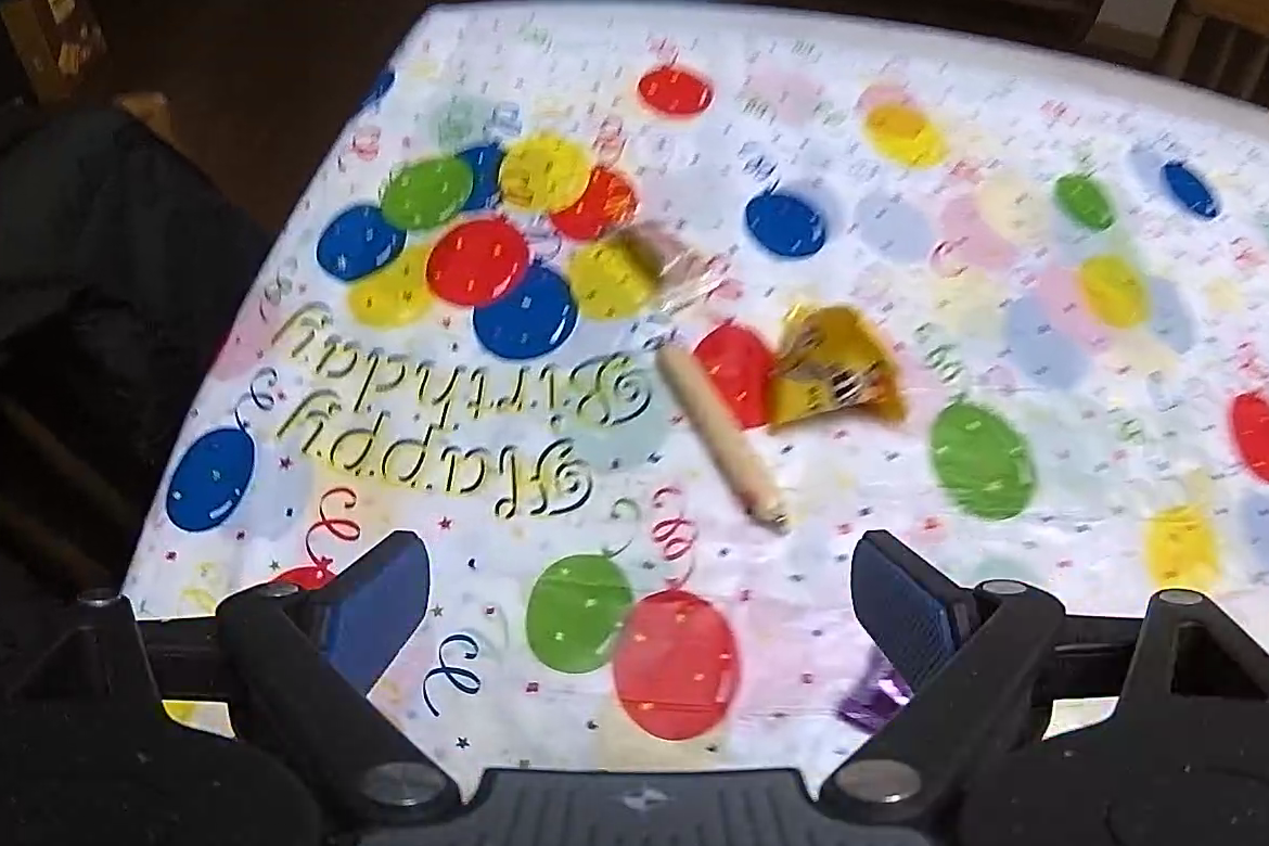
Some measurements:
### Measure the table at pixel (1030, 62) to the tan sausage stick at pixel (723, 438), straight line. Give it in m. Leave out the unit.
0.377

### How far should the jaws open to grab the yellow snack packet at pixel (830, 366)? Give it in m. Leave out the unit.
0.045

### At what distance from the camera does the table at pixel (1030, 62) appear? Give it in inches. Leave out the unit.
19.1

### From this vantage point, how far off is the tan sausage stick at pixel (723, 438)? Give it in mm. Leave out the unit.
299

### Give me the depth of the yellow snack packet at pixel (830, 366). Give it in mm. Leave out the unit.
292

